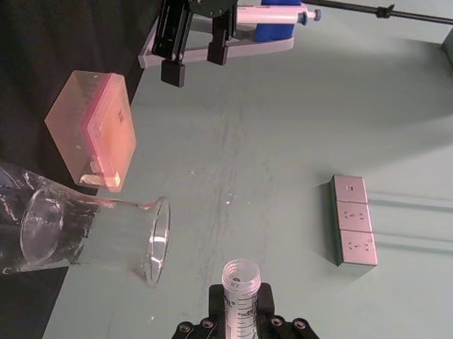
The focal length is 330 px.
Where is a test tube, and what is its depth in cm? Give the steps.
Pixel: (241, 312)
Endpoints: (224, 310), (256, 310)
Apparent size = 256 − 224 = 32 px
Physical size ≈ 1.4 cm
Depth = focal length × physical size / apparent size = 330 × 1.4 / 32 = 14.4 cm
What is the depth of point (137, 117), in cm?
100.2
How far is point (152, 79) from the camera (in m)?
1.100
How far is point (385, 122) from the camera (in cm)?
108.1
